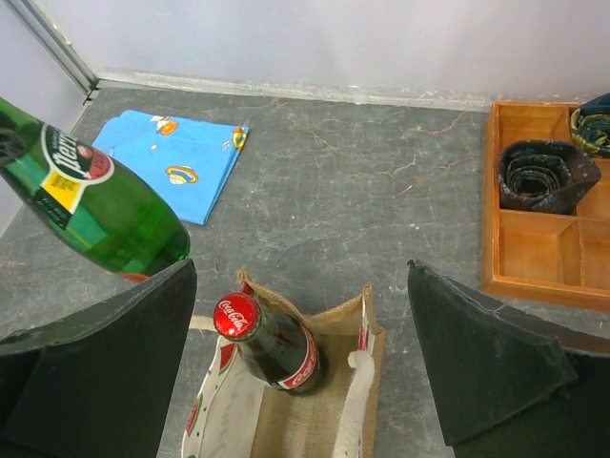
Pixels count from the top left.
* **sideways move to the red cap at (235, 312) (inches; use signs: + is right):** -1.5
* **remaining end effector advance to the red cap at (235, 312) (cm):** 1.7
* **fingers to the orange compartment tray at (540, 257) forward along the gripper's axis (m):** 0.169
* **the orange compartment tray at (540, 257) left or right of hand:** right
